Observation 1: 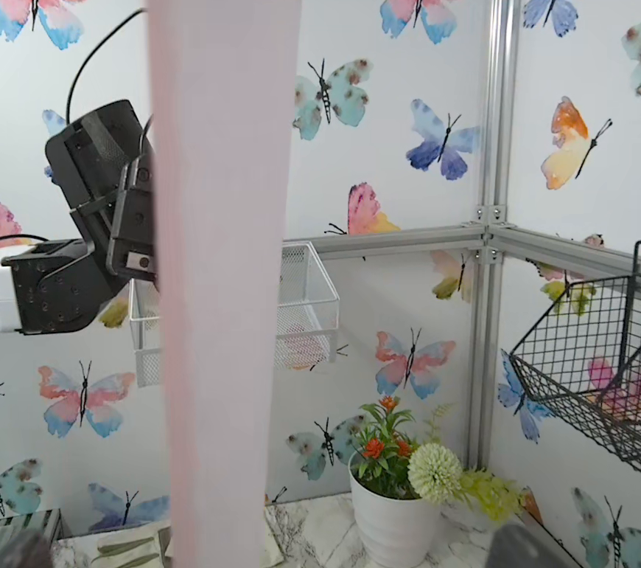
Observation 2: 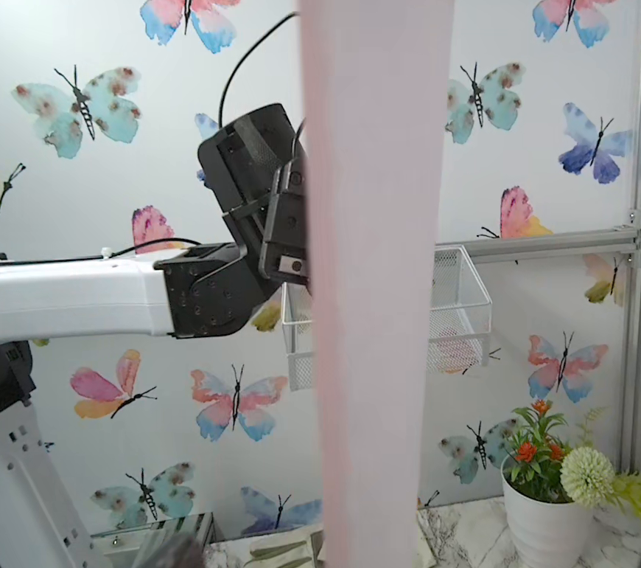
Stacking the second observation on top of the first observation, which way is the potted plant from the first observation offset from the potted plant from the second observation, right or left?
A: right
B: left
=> B
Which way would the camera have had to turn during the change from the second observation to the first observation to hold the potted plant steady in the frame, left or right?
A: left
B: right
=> A
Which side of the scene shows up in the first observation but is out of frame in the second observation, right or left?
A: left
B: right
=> B
